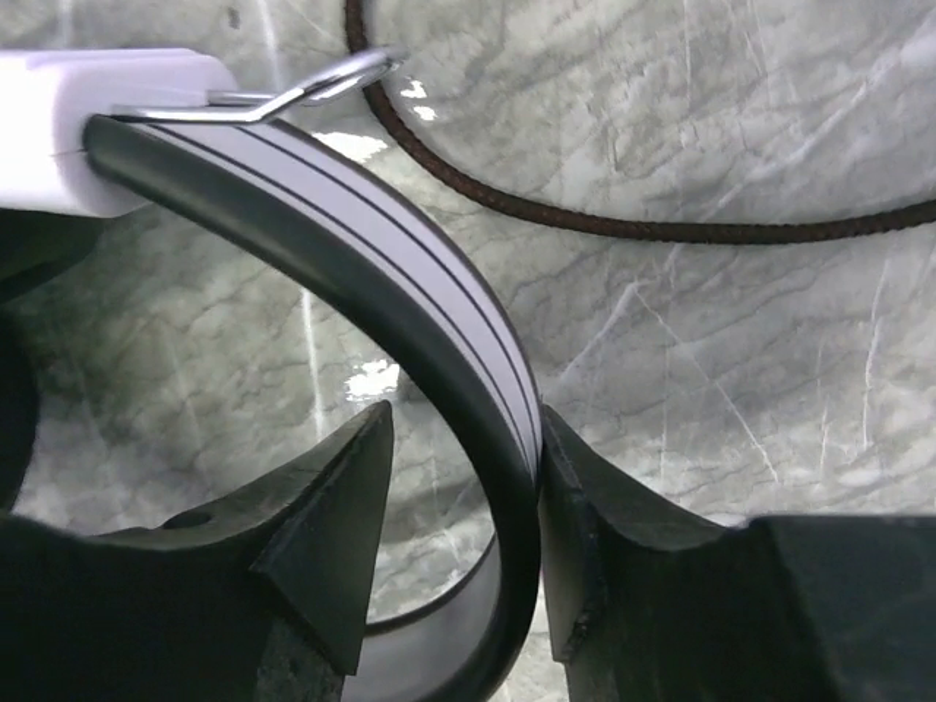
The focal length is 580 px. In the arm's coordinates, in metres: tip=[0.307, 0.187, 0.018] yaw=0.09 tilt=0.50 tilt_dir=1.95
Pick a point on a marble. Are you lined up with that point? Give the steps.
Marble: pixel (755, 380)
Spot straight below the gripper: (465, 401)
Gap right in the image ≈ 0.074 m
Gap up in the image ≈ 0.010 m
Image right, in the arm's axes = (cos(yaw), sin(yaw)) = (cos(0.09), sin(0.09)) = (0.996, 0.090)
Image up, in the arm's axes = (-sin(yaw), cos(yaw)) = (-0.090, 0.996)
Move = gap right × image right + gap up × image up = 0.074 × (0.996, 0.090) + 0.010 × (-0.090, 0.996) = (0.073, 0.017) m
Target = tip + move = (0.307, 0.187) + (0.073, 0.017) = (0.380, 0.204) m
Distance to move = √(0.073² + 0.017²) = 0.075 m
Lined up (within 0.02 m)? 0.075 ≥ 0.02, so no
